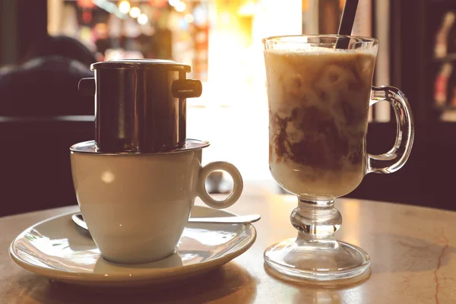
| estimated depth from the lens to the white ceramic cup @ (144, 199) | 42.7 cm |
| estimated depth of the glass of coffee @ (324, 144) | 46.7 cm |
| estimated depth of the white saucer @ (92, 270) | 41.9 cm |
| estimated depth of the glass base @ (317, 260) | 46.2 cm |
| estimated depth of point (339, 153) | 46.9 cm |
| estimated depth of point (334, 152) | 46.8 cm |
